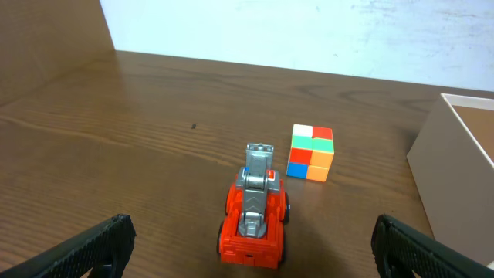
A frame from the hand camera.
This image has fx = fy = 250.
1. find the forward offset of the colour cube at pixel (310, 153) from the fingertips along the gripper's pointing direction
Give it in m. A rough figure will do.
0.19 metres
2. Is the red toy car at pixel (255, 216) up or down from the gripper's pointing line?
down
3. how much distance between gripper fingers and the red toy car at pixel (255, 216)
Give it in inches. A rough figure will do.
5 inches
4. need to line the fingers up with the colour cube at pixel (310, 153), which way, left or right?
right
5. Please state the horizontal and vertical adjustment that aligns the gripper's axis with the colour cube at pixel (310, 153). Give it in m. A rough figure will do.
0.07 metres to the right / 0.07 metres down
